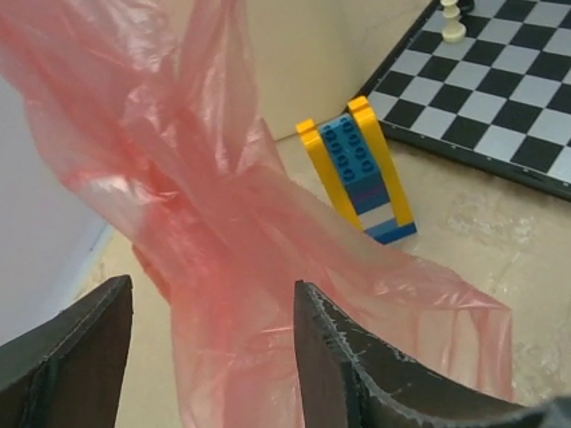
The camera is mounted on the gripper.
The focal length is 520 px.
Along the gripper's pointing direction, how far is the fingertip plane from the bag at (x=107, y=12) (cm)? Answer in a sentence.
Moving straight along its axis, the tool tip reaches the level of the bag at (x=107, y=12) after 8.0 centimeters.
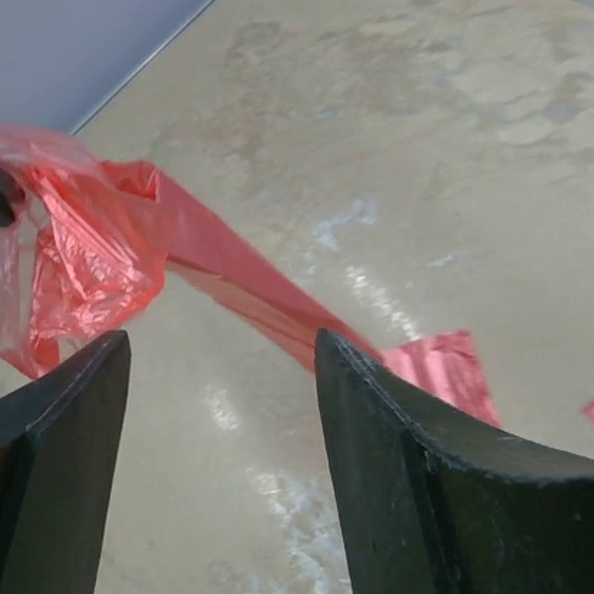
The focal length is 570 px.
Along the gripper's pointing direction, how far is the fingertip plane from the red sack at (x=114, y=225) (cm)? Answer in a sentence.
Moving straight along its axis, the tool tip reaches the level of the red sack at (x=114, y=225) after 2.9 centimeters.
